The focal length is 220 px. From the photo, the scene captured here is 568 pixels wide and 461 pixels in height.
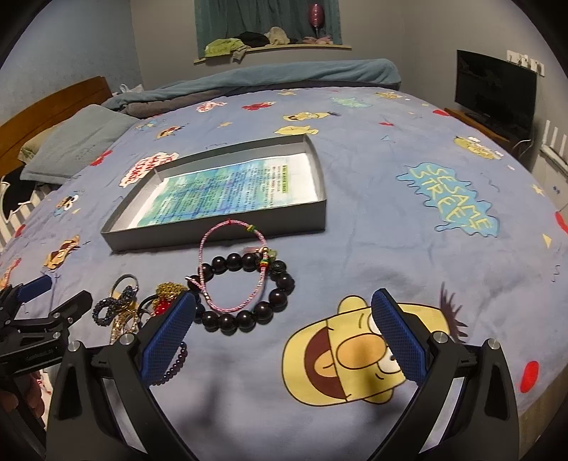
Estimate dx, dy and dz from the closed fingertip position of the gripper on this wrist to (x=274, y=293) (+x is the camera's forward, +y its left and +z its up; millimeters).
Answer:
(32, 6, -10)

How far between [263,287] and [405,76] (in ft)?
8.653

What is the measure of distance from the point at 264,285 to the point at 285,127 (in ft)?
1.349

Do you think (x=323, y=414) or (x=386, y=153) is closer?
(x=323, y=414)

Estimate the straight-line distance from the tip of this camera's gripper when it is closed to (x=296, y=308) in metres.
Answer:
0.042

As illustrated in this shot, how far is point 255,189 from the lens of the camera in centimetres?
28.9

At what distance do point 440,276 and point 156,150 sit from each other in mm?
682

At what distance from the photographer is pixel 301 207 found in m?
0.194

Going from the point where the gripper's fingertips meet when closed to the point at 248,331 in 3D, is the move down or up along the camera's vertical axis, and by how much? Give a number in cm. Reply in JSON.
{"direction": "down", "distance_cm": 4.0}

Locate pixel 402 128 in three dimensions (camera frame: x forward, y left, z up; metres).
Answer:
(0.426, -0.294, 0.253)

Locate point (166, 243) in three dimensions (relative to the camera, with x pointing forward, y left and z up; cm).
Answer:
(22.6, 13.2, -1.3)

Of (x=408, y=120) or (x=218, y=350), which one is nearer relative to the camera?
(x=218, y=350)

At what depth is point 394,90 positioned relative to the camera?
85.5cm

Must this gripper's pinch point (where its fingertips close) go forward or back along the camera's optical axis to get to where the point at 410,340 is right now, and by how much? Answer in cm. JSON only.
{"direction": "back", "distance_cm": 6.5}

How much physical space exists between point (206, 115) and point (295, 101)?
343 millimetres

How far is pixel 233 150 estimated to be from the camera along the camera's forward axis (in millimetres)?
345

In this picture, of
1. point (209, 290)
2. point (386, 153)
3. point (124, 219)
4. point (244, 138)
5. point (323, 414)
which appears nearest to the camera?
point (323, 414)

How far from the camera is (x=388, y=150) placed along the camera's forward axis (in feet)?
1.100

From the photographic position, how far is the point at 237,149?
0.344 meters

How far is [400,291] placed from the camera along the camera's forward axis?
15.3cm

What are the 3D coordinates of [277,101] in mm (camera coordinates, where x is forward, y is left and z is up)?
(737, 14, 508)

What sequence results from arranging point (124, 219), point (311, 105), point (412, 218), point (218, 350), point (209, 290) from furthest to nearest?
1. point (311, 105)
2. point (124, 219)
3. point (412, 218)
4. point (209, 290)
5. point (218, 350)

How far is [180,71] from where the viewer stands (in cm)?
165.9

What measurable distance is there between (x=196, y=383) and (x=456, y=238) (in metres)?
0.288

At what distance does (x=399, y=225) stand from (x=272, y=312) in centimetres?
15.7

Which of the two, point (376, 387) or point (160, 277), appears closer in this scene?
point (376, 387)

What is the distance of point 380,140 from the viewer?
372 millimetres
